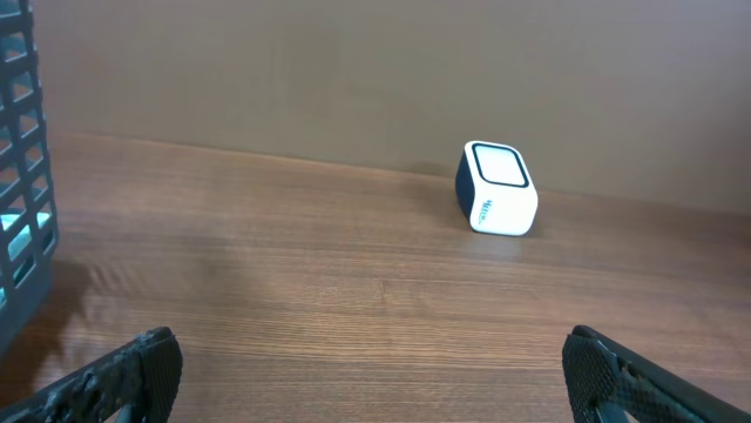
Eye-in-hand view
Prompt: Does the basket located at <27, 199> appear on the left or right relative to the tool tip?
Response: left

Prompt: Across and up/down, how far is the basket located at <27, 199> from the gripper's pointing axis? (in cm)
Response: 22.9 centimeters to the left; 2.9 centimeters down

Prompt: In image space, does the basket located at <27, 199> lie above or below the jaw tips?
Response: above

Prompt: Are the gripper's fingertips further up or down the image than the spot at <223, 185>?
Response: down

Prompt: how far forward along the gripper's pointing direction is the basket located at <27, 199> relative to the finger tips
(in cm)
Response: 15.5 centimeters

